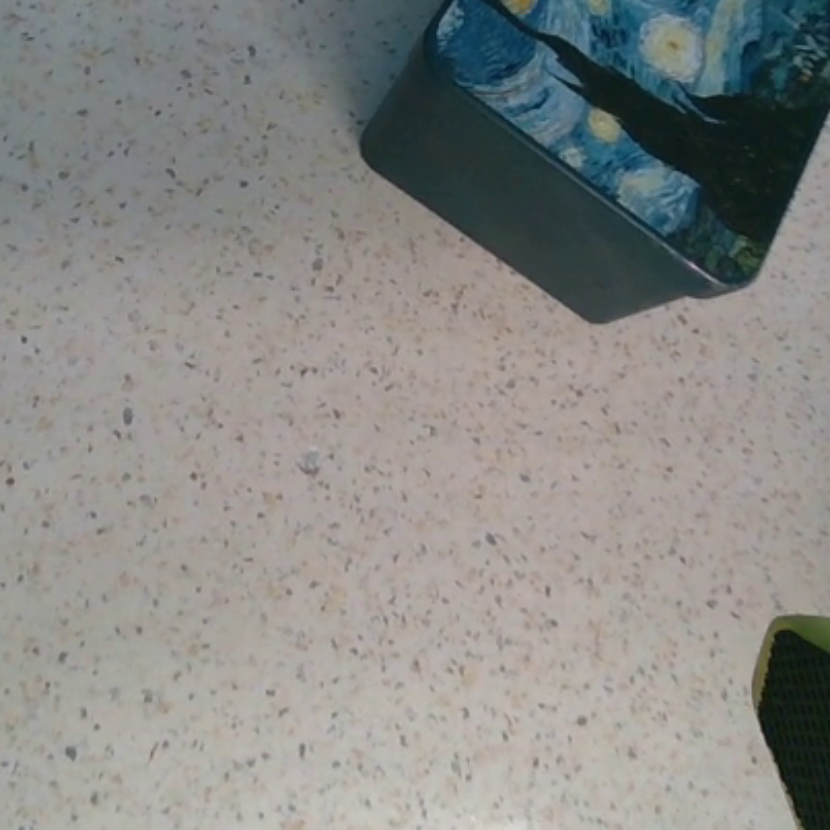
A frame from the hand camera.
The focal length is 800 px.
**Question:** Say whether the starry-night painting at (662,21) is less than 0.16 m from the pincer tips.
Options: Yes | No
**Answer:** No

